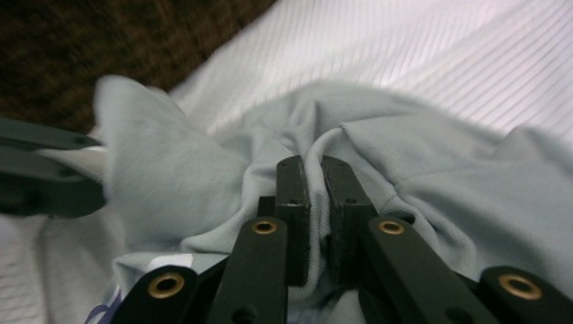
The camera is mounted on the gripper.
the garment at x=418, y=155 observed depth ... 0.117 metres
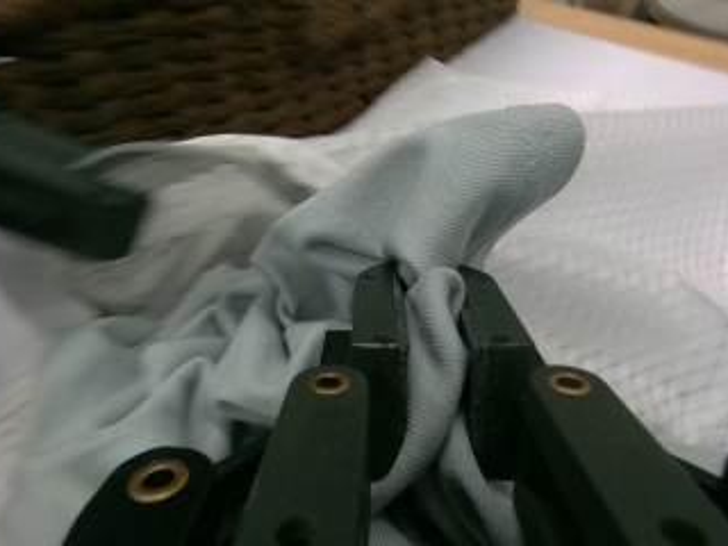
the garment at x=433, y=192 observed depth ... 0.093 metres
